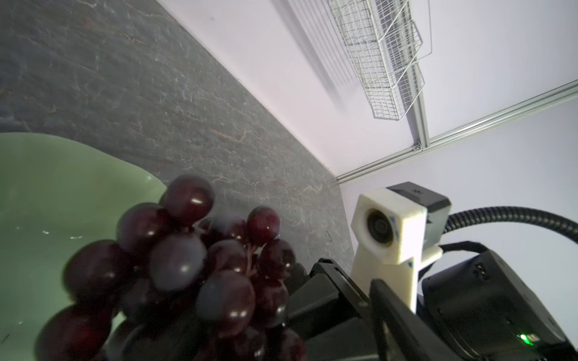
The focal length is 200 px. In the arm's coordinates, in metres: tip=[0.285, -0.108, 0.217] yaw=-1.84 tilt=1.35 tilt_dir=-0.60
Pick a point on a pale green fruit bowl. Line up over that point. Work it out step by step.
Pale green fruit bowl: pixel (69, 189)
Where the gripper would land: (100, 331)
Gap right in the image ≈ -0.080 m
Gap up in the image ≈ 0.074 m
Image right, in the arm's axes = (cos(yaw), sin(yaw)) = (cos(-1.84), sin(-1.84)) = (-0.266, -0.964)
Image up, in the arm's axes = (-sin(yaw), cos(yaw)) = (0.964, -0.266)
Move = gap right × image right + gap up × image up = -0.080 × (-0.266, -0.964) + 0.074 × (0.964, -0.266) = (0.093, 0.057) m
Goal = tip + move = (0.285, -0.108) + (0.093, 0.057) = (0.378, -0.051) m
Distance to move = √(0.093² + 0.057²) = 0.109 m
Already lined up (within 0.02 m)? 0.109 ≥ 0.02, so no
